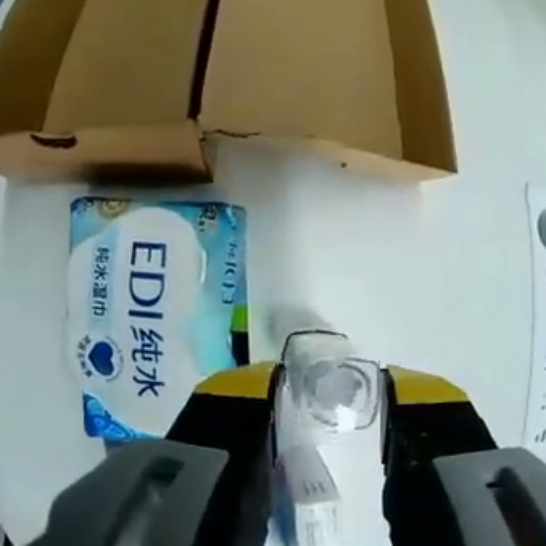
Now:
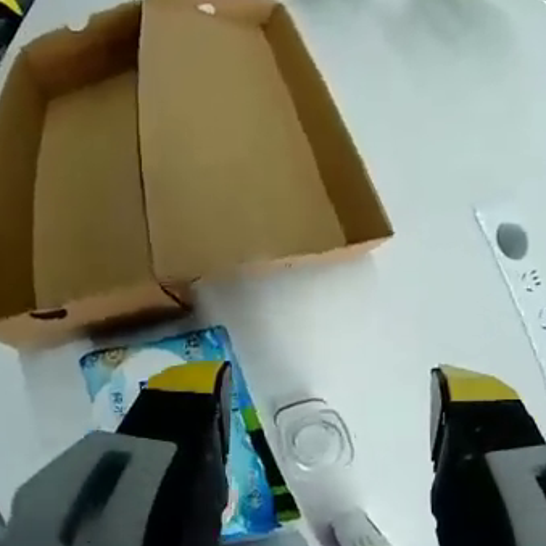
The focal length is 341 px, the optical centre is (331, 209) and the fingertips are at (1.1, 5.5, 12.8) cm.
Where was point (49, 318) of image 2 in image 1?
[53, 145]
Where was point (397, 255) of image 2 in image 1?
[446, 197]
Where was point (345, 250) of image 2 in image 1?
[410, 167]
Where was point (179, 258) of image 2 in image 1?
[231, 112]
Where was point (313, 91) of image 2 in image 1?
[412, 9]
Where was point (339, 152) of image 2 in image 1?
[423, 76]
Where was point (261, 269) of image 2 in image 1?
[314, 158]
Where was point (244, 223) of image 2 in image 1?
[311, 103]
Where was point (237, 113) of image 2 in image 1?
out of view
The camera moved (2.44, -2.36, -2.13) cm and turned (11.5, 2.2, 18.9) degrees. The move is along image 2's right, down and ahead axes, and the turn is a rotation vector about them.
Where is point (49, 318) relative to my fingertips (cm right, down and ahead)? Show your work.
Same point in image 1: (53, 145)
Lens distortion: too large to triangulate
Estimated depth ≈ 14.1 cm
Right of the camera ≈ -16.5 cm
Down from the camera ≈ 6.3 cm
From the fingertips = (right, down, depth) - fingertips = (-16.5, 6.3, 14.1) - (1.1, 5.5, 12.8) = (-17.6, 0.8, 1.3) cm
Between the fingers? no
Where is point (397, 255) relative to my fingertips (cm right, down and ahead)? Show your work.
Same point in image 1: (446, 197)
Lens distortion: too large to triangulate
Estimated depth ≈ 28.1 cm
Right of the camera = (x - centre x) * depth / focal length = (397 - 331) * 28.1 / 341 = 5.4 cm
Down from the camera = (y - centre y) * depth / focal length = (255 - 209) * 28.1 / 341 = 3.8 cm
From the fingertips = (right, down, depth) - fingertips = (5.4, 3.8, 28.1) - (1.1, 5.5, 12.8) = (4.3, -1.7, 15.3) cm
Between the fingers? no
